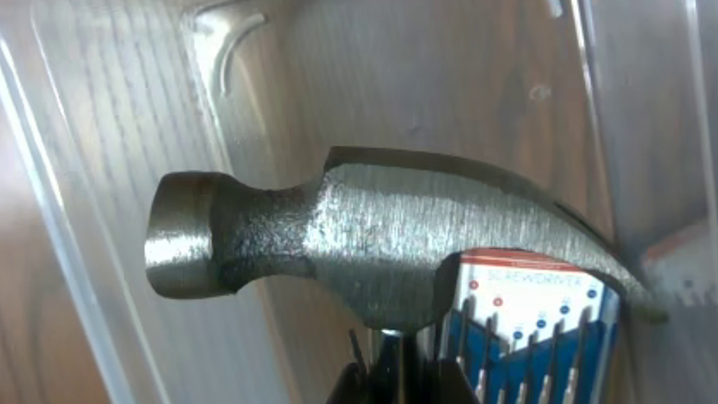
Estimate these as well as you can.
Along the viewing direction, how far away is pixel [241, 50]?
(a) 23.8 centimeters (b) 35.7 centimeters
(a)
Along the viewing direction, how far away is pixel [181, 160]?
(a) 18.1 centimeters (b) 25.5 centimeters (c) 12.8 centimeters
(b)
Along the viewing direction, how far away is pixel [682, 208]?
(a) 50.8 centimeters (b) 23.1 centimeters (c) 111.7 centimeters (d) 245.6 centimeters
(b)
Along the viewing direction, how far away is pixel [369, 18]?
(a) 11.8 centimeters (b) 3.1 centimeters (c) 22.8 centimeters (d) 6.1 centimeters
(c)
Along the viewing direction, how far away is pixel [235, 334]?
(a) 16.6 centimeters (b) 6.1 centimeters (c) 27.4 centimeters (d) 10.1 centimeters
(c)
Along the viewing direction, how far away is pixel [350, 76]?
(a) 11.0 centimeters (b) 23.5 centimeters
(b)
